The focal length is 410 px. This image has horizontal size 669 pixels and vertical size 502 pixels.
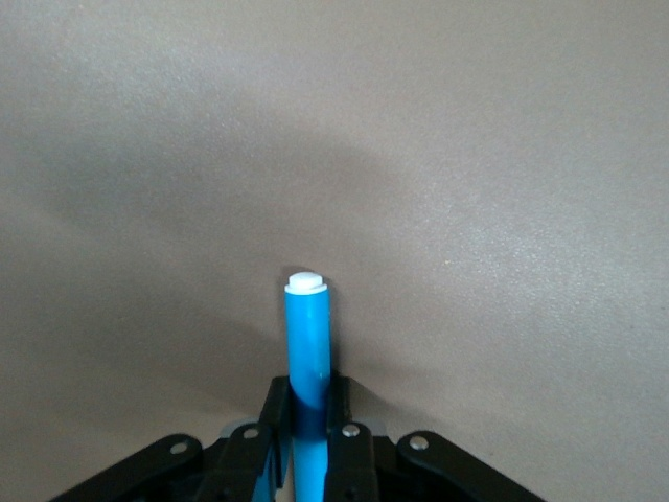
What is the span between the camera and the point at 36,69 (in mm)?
143

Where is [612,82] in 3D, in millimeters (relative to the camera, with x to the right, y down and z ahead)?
(91, -57, 133)

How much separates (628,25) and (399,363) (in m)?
0.136

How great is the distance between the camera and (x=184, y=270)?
148 millimetres

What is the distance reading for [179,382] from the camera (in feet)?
0.501

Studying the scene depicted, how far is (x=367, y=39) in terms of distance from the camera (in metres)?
0.136

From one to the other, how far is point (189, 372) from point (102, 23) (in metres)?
0.129

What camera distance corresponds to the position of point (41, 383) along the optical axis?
15.6 cm

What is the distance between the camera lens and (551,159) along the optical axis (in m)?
0.137

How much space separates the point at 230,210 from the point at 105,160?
0.162 ft

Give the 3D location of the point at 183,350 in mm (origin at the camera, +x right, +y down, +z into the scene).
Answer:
(-58, 37, 151)

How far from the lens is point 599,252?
0.457 feet

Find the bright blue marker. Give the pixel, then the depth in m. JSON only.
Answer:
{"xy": [307, 350], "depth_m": 0.140}

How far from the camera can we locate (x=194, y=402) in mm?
153

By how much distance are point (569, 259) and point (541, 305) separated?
0.061 feet
